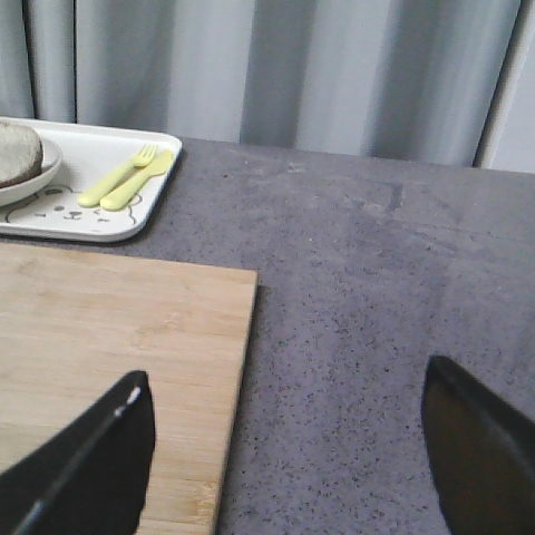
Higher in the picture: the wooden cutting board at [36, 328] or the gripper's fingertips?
the wooden cutting board at [36, 328]

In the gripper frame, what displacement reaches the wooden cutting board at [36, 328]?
left: 0.165 m, down: 0.101 m, forward: 0.222 m

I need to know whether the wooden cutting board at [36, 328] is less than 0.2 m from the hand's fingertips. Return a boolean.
false

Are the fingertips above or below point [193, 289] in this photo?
below

